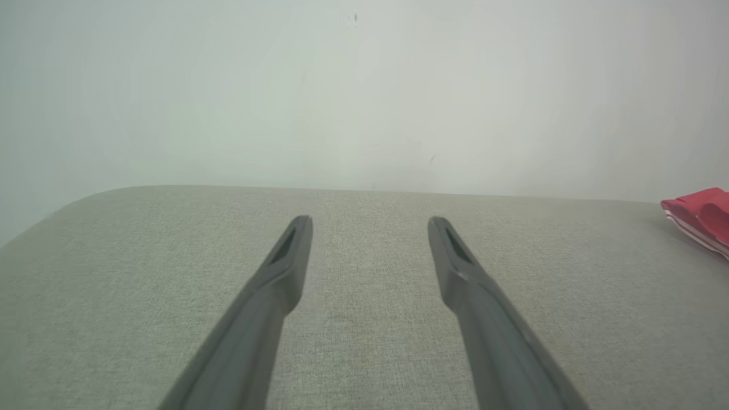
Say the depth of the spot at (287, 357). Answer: 19 cm
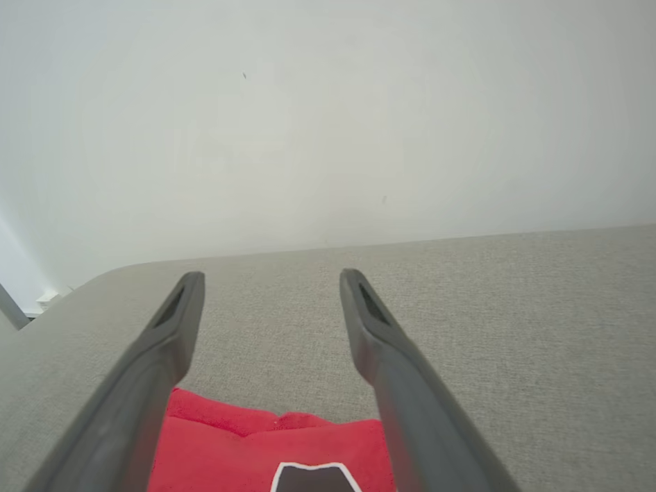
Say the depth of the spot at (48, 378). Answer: 34 cm
